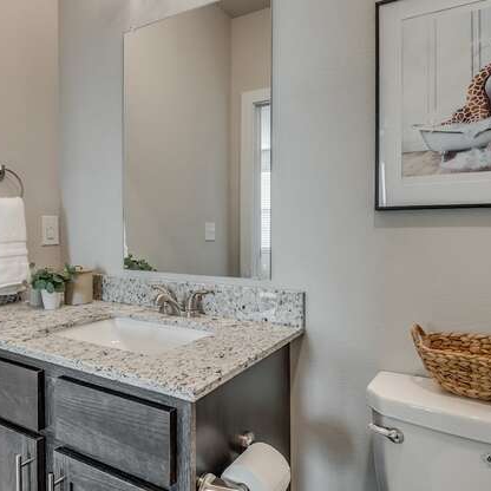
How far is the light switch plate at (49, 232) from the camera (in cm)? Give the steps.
Edge pixels: (50, 215), (50, 245)
Actual span ≈ 13.3 cm
Span in pixels = 245 - 215 = 30 px
Focal length ≈ 410 px
Depth = focal length × actual span / span in pixels = 410 × 13.3 / 30 = 181.8 cm
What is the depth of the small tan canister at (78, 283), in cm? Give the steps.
Edge pixels: (79, 265), (79, 305)
Actual span ≈ 15.6 cm
Span in pixels = 305 - 265 = 40 px
Depth = focal length × actual span / span in pixels = 410 × 15.6 / 40 = 159.9 cm
